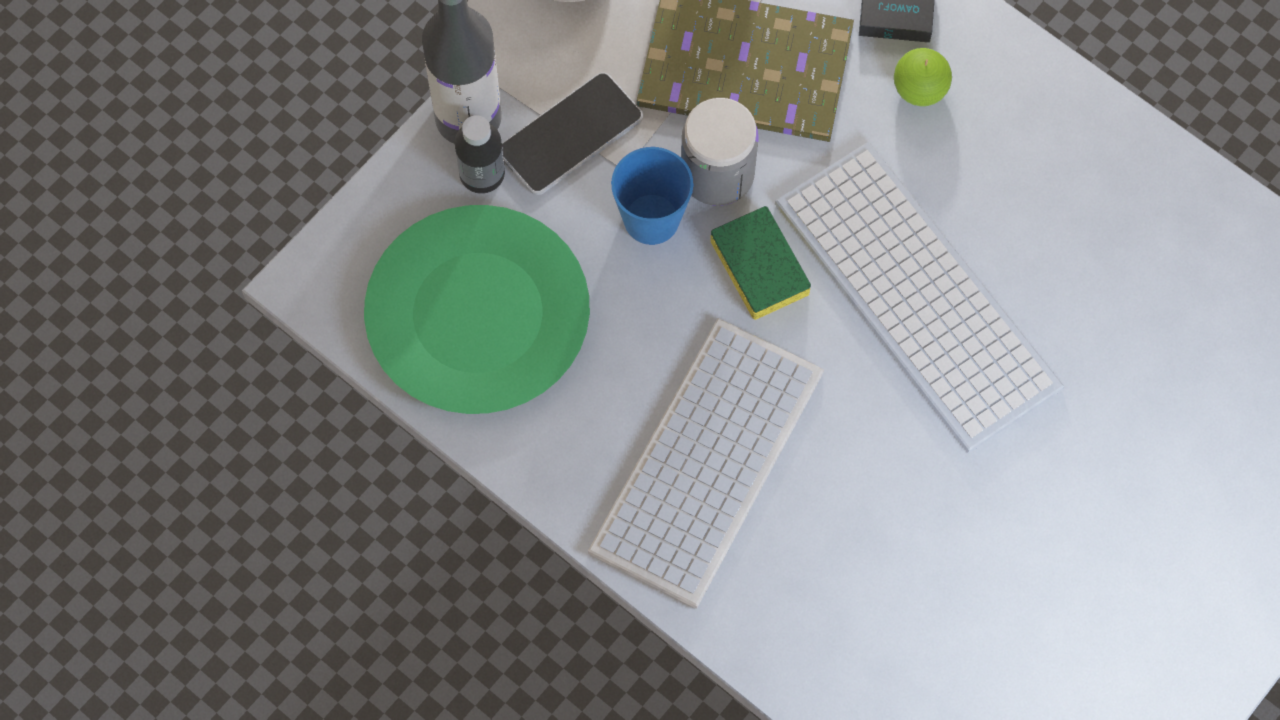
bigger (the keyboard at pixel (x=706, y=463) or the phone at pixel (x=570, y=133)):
the keyboard
